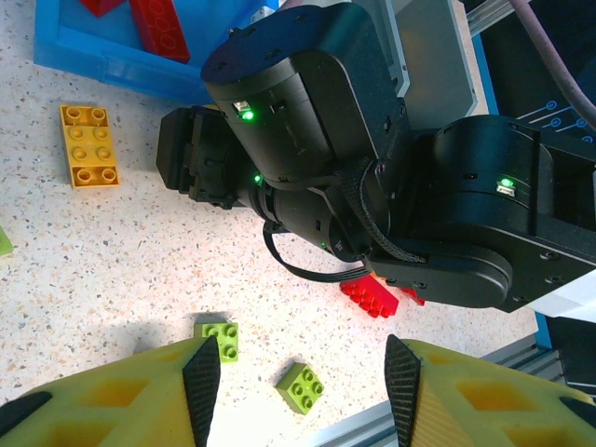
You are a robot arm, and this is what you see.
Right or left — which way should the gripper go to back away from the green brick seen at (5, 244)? right
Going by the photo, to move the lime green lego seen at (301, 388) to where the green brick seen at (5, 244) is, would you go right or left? left
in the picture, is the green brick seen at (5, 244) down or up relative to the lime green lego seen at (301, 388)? up
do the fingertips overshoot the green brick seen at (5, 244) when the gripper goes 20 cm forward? Yes
